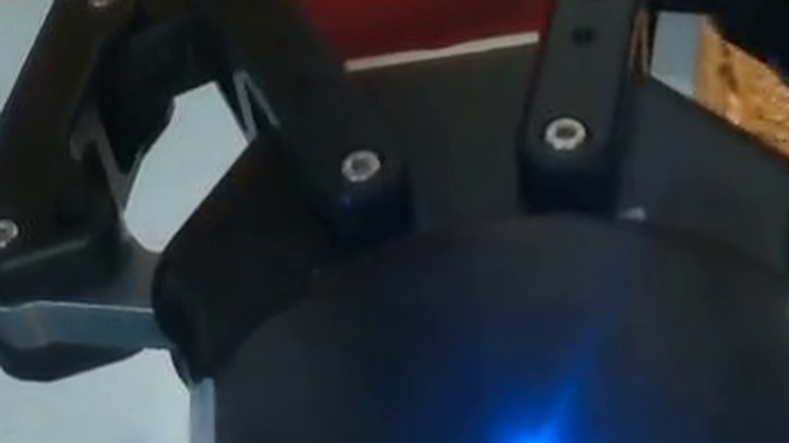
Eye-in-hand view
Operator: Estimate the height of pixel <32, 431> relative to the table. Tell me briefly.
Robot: It's 0.0 inches up.
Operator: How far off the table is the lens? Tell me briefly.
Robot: It's 12.5 inches up.
